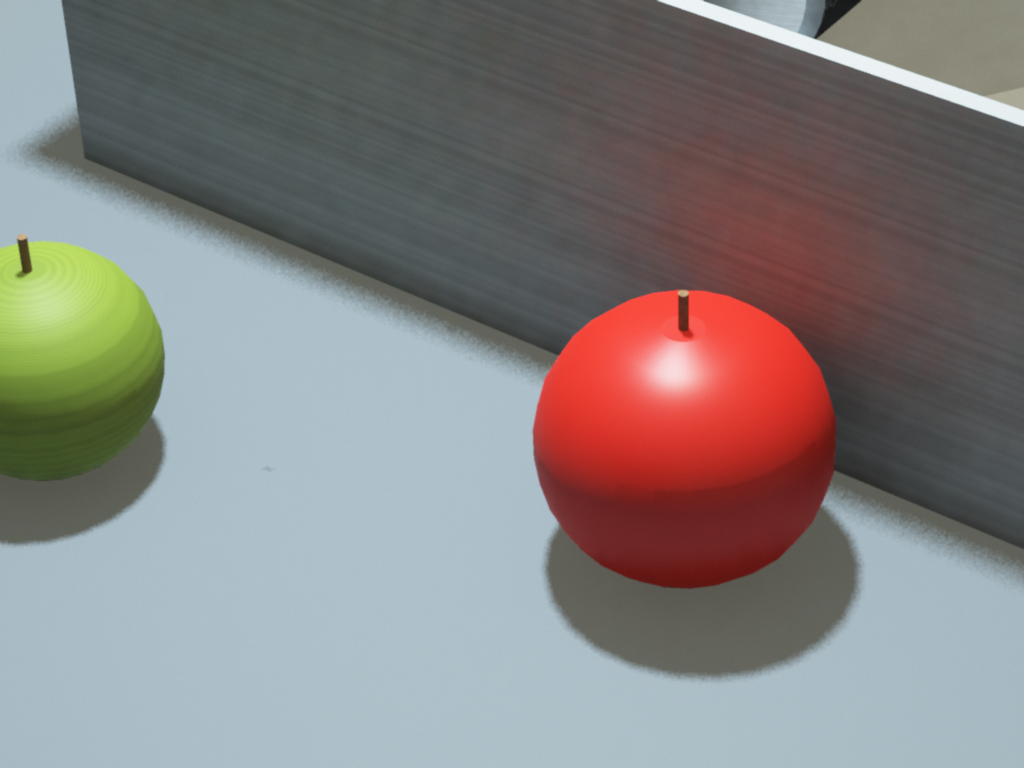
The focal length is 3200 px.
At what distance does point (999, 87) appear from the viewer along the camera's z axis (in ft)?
3.050

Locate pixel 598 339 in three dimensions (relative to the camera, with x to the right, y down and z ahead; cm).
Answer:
(2.0, -1.0, 74.7)

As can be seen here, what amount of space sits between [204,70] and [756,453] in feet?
0.728

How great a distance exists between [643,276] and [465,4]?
0.267ft

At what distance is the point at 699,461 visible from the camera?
72.7 centimetres

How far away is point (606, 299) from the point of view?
820mm

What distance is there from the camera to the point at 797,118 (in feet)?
2.448

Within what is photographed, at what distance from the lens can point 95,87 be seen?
90.4 centimetres

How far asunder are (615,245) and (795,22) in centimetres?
14.1

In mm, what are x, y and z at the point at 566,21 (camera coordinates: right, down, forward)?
(13, -88, 775)

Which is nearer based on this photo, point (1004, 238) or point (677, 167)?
point (1004, 238)

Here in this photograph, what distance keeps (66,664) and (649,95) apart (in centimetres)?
19.4

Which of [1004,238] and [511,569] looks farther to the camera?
[511,569]

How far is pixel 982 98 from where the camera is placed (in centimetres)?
71.5

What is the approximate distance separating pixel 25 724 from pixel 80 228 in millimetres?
198

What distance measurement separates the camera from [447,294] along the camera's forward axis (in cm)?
85.8

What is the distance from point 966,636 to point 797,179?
115 millimetres

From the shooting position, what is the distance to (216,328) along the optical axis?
0.859 m

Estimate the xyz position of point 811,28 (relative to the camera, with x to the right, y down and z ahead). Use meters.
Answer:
(0.086, -0.102, 0.918)

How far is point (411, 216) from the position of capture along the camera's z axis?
85.0 centimetres
